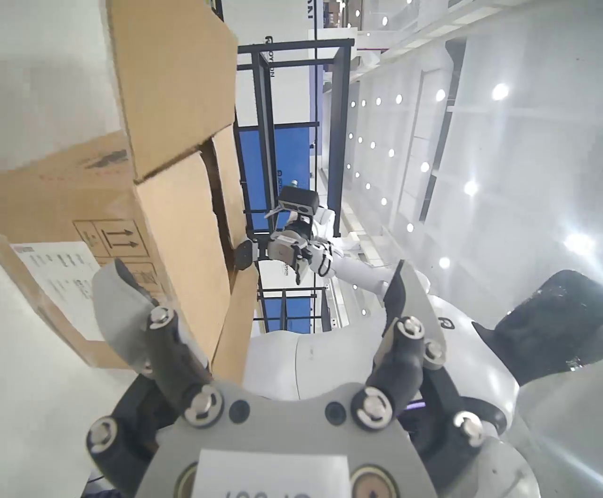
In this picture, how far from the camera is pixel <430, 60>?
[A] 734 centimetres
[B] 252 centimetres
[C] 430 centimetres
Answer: C
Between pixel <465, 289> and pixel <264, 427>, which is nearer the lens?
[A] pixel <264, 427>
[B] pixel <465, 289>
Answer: A
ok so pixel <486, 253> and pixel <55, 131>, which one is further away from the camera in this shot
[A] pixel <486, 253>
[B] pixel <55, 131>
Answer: A
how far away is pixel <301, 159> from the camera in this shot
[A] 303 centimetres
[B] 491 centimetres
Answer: A
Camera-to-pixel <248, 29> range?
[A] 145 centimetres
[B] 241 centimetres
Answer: B
